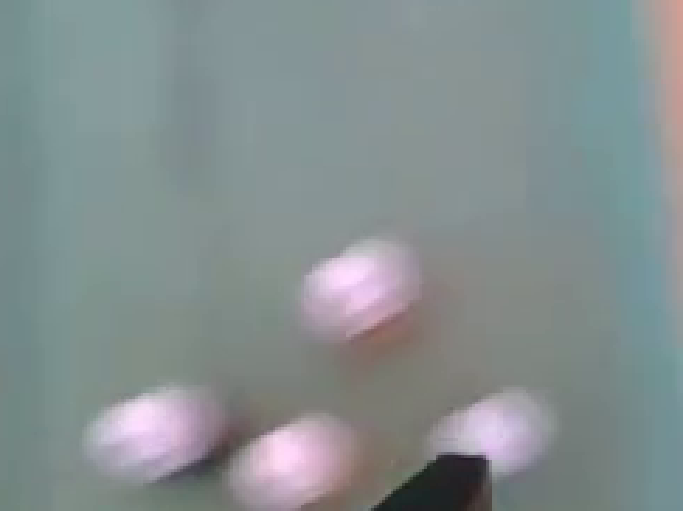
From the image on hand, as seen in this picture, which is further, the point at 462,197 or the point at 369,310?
the point at 462,197

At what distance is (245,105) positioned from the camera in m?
0.26

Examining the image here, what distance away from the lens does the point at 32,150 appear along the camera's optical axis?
0.27 m

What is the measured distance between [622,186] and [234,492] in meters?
0.13

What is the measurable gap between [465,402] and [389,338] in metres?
0.03

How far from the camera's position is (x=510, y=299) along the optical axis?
233 millimetres

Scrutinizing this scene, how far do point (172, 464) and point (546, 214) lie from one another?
0.11 meters

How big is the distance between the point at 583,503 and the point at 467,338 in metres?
0.05

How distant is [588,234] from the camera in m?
0.23

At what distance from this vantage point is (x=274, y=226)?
0.815 feet

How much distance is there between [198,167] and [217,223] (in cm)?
1.7

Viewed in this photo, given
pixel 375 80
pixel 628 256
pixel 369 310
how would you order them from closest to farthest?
1. pixel 369 310
2. pixel 628 256
3. pixel 375 80

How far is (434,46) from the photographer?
10.10 inches

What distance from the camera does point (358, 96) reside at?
0.26m

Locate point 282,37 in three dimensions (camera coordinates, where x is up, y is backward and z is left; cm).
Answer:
(6.0, -26.4, 1.5)

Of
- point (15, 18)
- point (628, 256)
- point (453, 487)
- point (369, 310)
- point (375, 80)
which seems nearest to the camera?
point (453, 487)

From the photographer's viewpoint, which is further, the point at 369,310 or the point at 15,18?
the point at 15,18

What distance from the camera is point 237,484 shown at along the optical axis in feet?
0.76

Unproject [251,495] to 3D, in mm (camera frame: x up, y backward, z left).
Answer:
(-59, -228, 21)

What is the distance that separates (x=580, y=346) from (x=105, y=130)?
0.14m

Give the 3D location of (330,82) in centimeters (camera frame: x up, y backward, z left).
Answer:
(4.7, -25.8, 0.2)

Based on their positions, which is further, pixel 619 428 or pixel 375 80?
pixel 375 80

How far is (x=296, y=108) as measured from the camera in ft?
0.84
